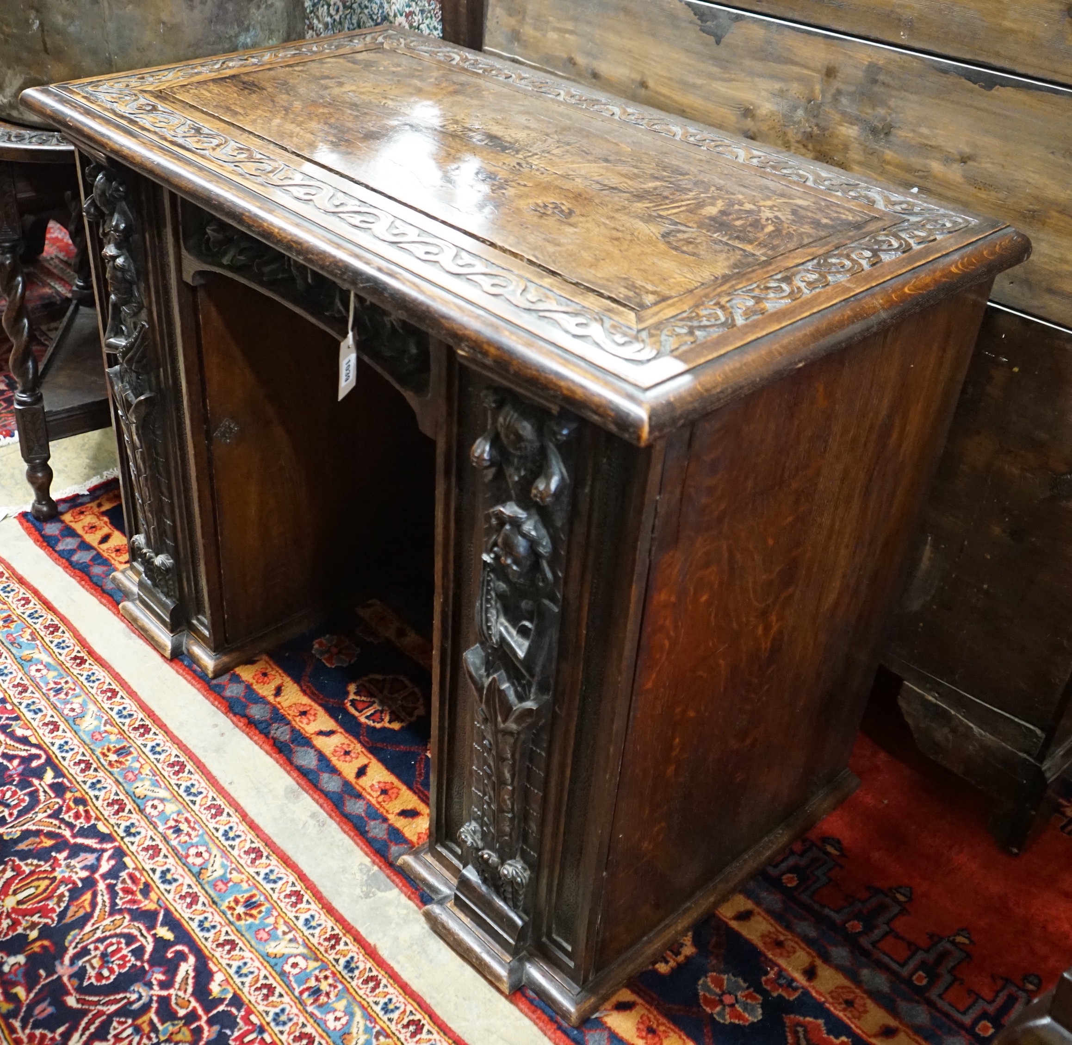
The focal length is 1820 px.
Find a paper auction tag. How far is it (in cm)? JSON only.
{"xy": [347, 356], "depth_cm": 210.8}
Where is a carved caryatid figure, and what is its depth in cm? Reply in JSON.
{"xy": [515, 624], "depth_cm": 202.7}
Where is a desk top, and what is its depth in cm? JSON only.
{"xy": [533, 217], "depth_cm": 204.1}
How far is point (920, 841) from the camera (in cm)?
252.4
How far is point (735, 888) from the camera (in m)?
2.394
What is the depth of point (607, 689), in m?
1.978
